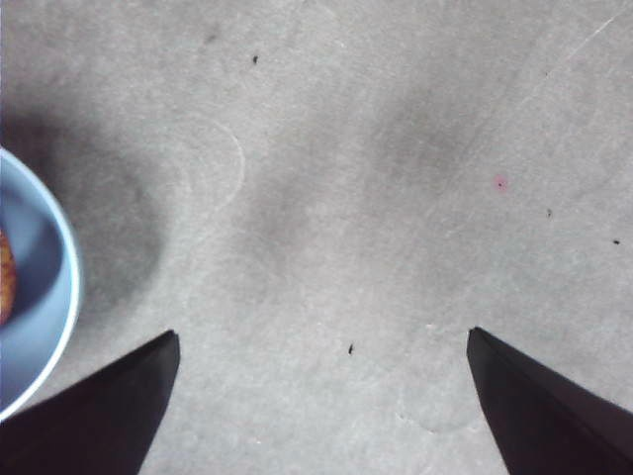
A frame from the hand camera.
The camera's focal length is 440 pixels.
> Check whether point (x=573, y=428) lies at a greater depth than point (x=483, y=16).
nope
> whats closer to the camera the bowl or point (x=133, y=364)
Answer in a sentence.
It looks like point (x=133, y=364) is nearer.
